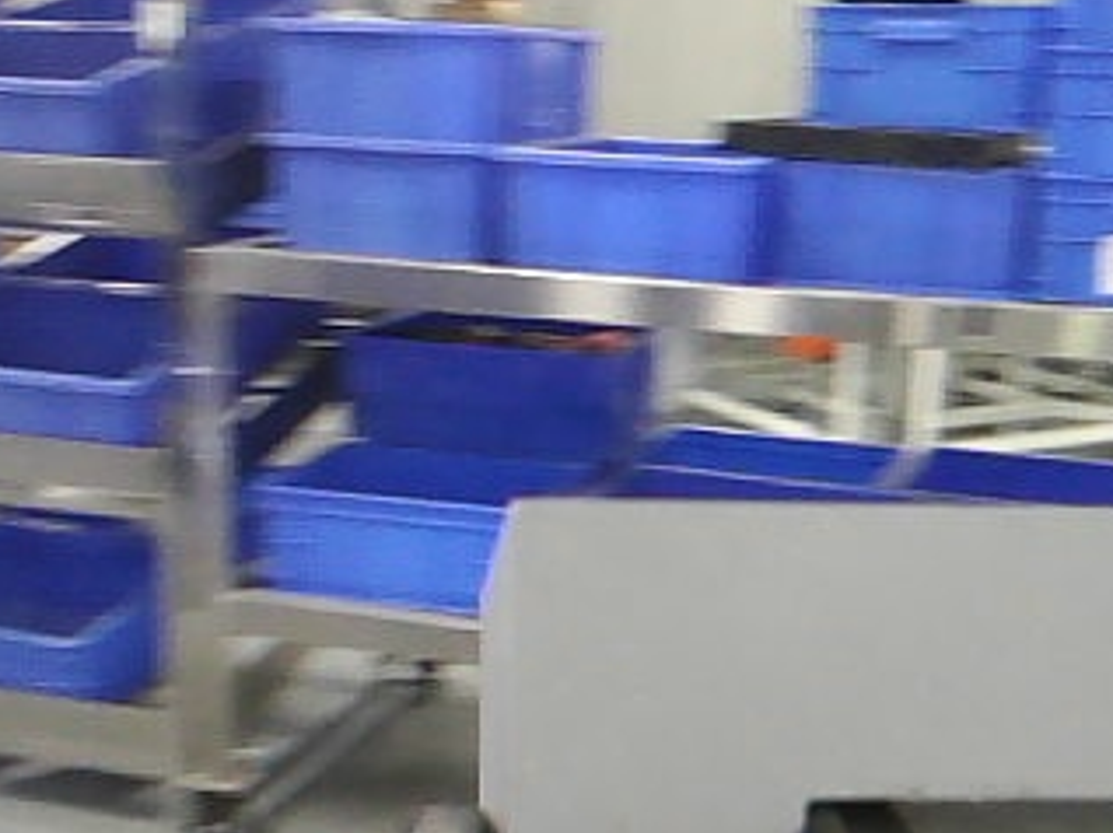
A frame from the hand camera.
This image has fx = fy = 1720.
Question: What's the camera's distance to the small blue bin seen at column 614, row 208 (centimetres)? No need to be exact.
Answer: Around 225 cm

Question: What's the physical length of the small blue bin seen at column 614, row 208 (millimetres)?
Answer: Around 360 mm

